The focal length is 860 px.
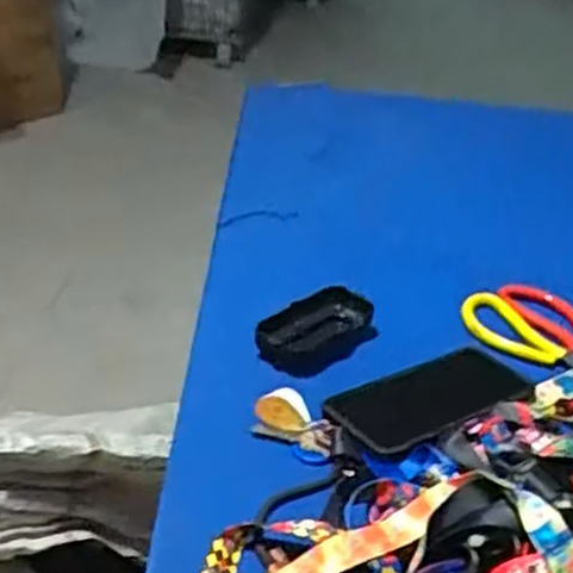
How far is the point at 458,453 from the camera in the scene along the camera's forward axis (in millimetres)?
583

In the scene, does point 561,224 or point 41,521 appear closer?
point 41,521

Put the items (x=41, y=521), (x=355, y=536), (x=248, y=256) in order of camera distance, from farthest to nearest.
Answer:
1. (x=248, y=256)
2. (x=41, y=521)
3. (x=355, y=536)

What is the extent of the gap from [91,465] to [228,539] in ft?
1.497

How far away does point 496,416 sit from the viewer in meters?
0.593

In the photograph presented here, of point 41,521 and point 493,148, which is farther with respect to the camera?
point 493,148

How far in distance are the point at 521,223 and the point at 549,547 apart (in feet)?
2.710

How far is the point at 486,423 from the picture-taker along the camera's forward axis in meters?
0.592

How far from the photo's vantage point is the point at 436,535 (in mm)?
498

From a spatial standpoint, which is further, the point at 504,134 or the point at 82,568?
the point at 504,134

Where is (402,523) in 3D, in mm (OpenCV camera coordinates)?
(70, 143, 513)

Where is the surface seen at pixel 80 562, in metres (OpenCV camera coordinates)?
(-0.243, 0.326, 1.008)

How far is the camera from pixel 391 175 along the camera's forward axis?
1.194 meters

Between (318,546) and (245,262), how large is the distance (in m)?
0.602

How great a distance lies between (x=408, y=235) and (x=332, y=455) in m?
0.697

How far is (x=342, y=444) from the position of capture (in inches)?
23.07

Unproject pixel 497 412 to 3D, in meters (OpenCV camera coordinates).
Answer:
(0.148, 0.089, 0.596)

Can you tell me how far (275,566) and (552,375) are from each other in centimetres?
31.2

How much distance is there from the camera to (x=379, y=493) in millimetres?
533

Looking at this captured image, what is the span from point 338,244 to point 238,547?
0.690 m

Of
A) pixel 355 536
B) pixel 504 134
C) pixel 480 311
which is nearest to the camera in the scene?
pixel 355 536

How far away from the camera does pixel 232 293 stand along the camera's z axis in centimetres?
108.3

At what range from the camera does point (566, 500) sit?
50.4cm
